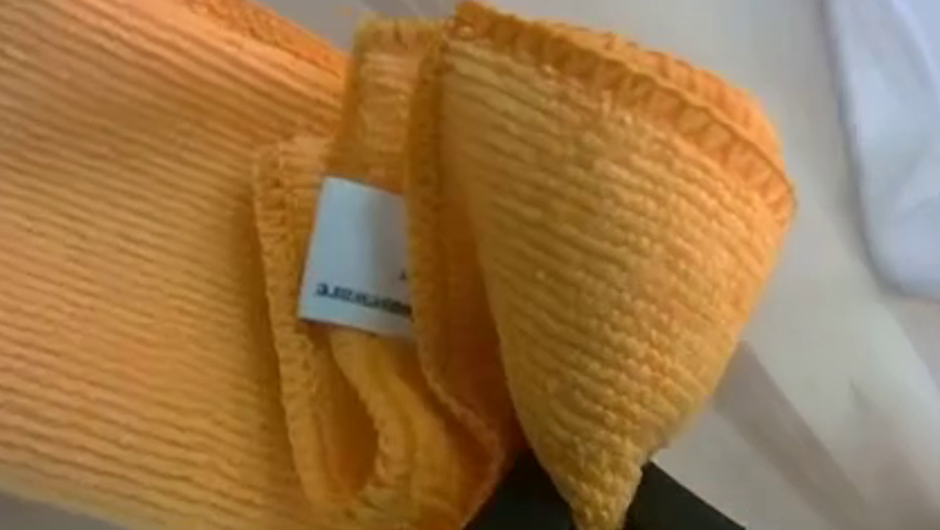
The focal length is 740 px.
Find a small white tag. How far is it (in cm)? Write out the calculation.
Pixel: (355, 280)
Endpoints: (353, 326), (380, 191)
Size in the image = √((380 − 353)² + (326 − 191)²) = 138 px
Actual size ≈ 2.1 cm
Depth = focal length × actual size ÷ size in the image = 740 × 2.1 ÷ 138 = 11.3 cm
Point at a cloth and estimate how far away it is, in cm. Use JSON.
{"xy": [84, 125], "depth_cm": 11.3}
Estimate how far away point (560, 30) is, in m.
0.091
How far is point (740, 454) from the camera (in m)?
0.191
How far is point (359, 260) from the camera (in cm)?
11.3
